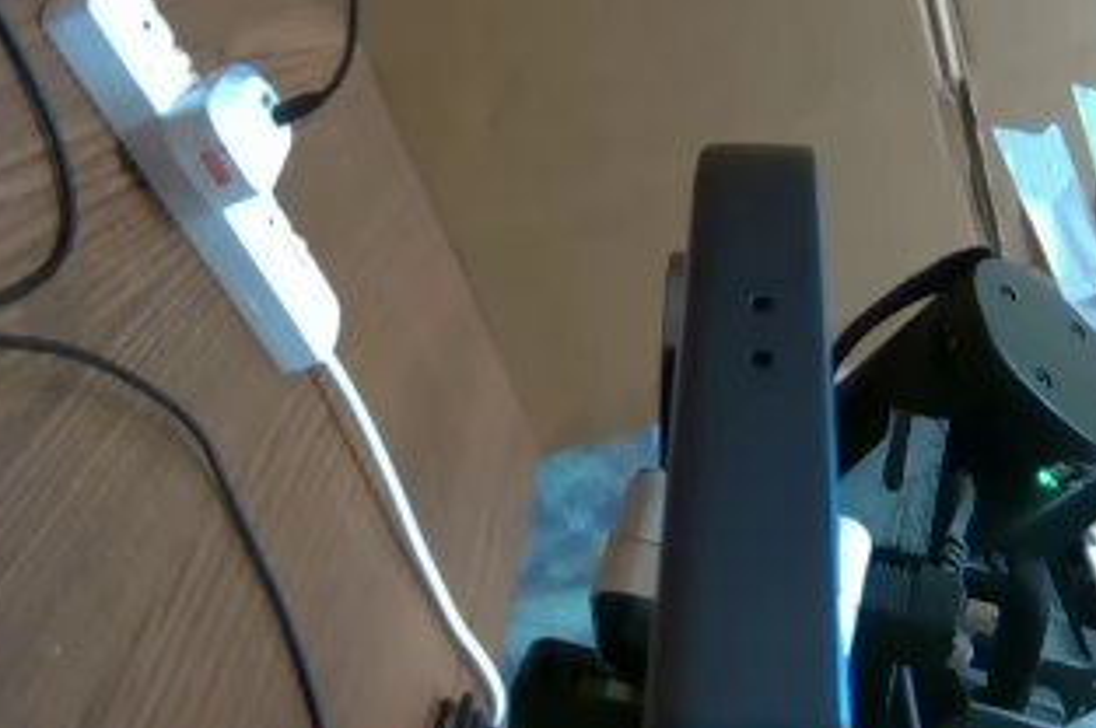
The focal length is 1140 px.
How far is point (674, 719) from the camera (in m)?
0.067
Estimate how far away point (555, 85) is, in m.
0.910
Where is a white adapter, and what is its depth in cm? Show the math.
Position in the image: (201, 134)
Endpoints: (163, 199), (275, 120)
Size in the image = sqrt((275 - 163)^2 + (199 - 120)^2) = 137 px
Real size: about 6.3 cm
Depth = focal length * real size / size in the image = 1140 * 6.3 / 137 = 52.4 cm
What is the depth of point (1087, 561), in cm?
34.6
